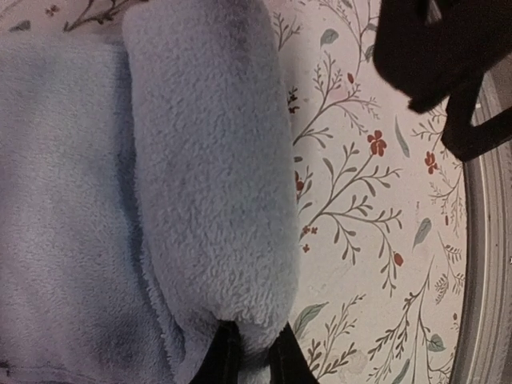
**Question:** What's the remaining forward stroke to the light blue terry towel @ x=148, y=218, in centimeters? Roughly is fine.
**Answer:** 2

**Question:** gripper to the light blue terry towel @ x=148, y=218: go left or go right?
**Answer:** left

